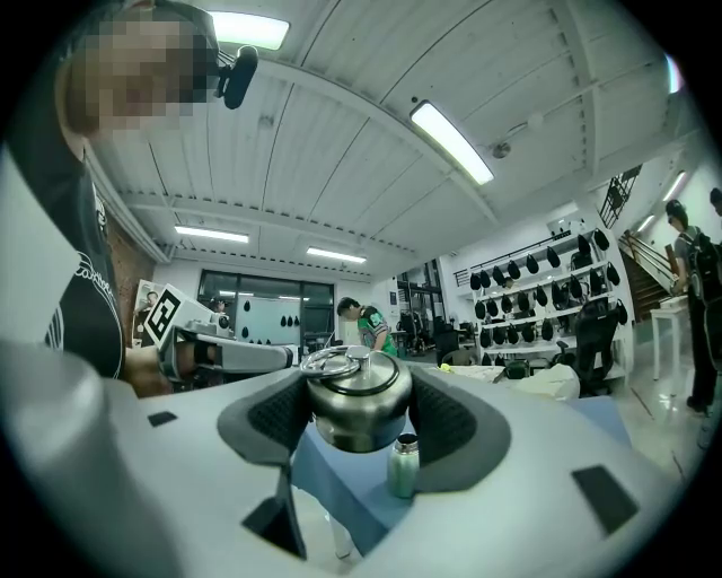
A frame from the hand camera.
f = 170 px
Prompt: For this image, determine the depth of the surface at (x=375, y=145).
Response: About 1.43 metres

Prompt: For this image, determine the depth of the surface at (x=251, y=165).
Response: About 1.47 metres

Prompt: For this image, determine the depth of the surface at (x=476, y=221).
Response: About 2.70 metres

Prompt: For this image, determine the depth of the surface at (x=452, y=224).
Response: About 2.81 metres

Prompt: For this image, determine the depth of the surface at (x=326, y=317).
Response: About 4.57 metres

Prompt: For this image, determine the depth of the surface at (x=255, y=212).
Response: About 2.14 metres

